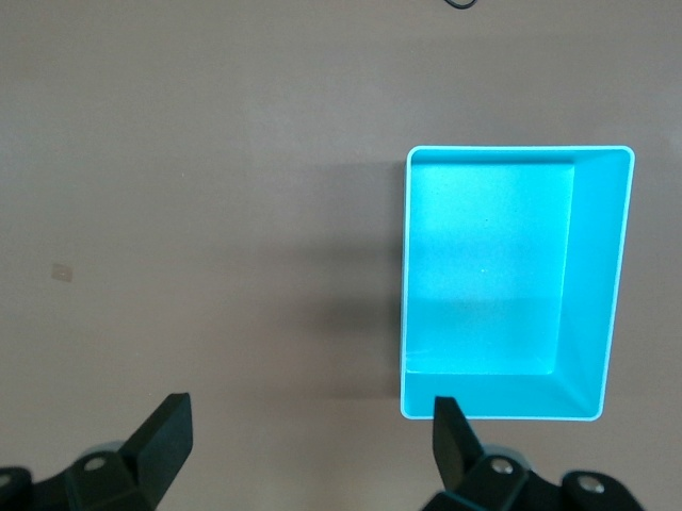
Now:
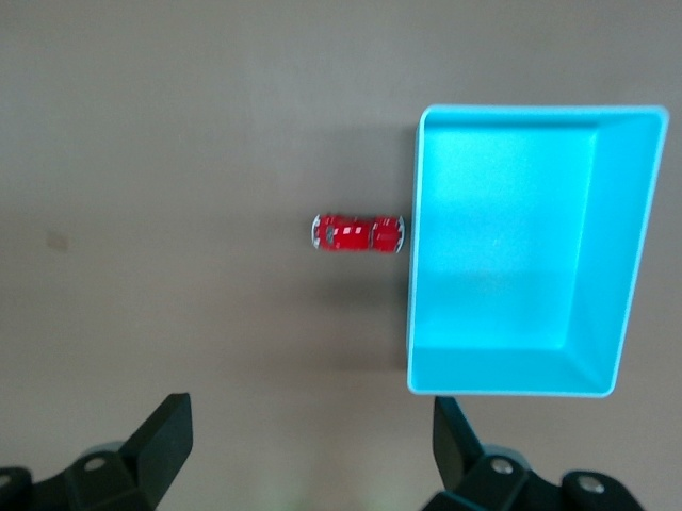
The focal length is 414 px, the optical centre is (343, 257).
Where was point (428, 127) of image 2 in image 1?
[415, 164]
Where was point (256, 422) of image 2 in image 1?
[252, 451]
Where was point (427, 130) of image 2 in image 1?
[414, 167]
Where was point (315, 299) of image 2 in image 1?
[311, 328]
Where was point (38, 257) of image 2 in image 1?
[43, 288]
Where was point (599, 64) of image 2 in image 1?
[572, 106]
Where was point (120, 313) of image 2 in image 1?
[121, 343]
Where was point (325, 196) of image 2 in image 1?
[320, 228]
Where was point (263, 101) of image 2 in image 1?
[262, 141]
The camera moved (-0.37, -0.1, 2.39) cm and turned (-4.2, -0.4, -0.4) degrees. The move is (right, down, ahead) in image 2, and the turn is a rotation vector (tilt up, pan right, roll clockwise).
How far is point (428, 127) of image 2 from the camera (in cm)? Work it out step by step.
Same point in image 1: (415, 164)
Lens distortion: small
With the camera's turn undone = (415, 164) rotated by (4.2, 0.4, 0.4) degrees = (420, 132)
Parallax in x = 420 - 428 = -8 px, too small to triangulate
Depth ~ 49.6 cm
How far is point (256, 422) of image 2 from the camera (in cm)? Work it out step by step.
Same point in image 1: (252, 451)
Lens distortion: small
With the camera's turn undone = (252, 451) rotated by (4.2, 0.4, 0.4) degrees = (257, 414)
Parallax in y = 414 - 422 = -8 px, too small to triangulate
Depth ~ 62.1 cm
